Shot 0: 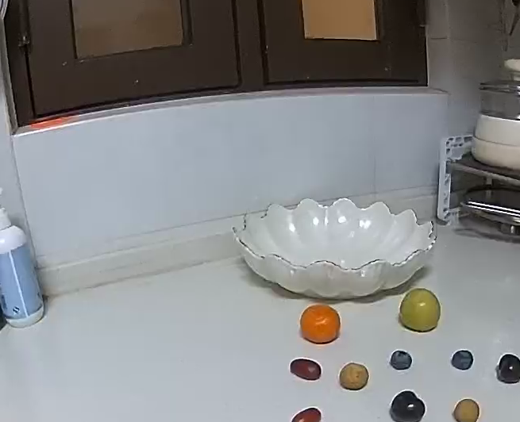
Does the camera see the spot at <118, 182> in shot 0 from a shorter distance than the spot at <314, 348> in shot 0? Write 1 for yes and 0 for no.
0
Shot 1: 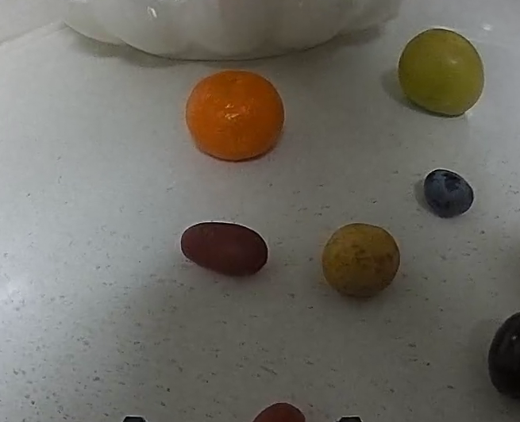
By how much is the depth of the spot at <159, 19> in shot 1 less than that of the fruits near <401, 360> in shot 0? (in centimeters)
21.1 cm
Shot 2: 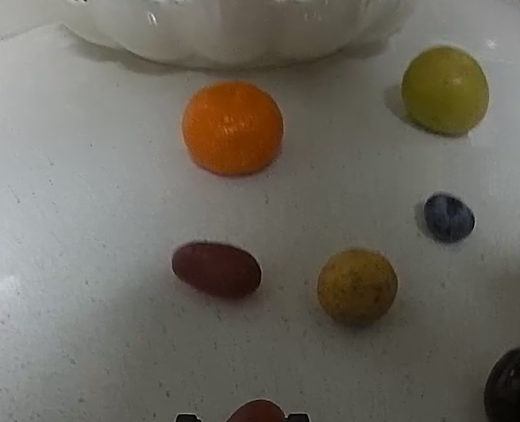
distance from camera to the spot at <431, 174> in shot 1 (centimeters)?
20.2 cm
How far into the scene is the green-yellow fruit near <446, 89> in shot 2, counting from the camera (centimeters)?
23.2 cm
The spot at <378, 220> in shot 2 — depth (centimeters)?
20.3 cm
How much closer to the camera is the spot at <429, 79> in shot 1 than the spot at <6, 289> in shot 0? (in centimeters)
33.7 cm
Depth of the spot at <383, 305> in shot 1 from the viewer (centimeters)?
16.9 cm
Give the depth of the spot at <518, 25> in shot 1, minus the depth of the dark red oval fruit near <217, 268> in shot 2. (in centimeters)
21.4 cm
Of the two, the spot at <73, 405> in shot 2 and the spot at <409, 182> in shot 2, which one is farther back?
the spot at <409, 182> in shot 2
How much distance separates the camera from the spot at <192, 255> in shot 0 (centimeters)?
76.4 cm
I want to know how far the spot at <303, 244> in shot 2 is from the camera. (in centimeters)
19.3 cm
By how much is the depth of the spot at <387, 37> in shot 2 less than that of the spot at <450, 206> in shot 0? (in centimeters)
53.0 cm
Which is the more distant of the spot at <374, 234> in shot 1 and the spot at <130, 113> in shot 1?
the spot at <130, 113> in shot 1
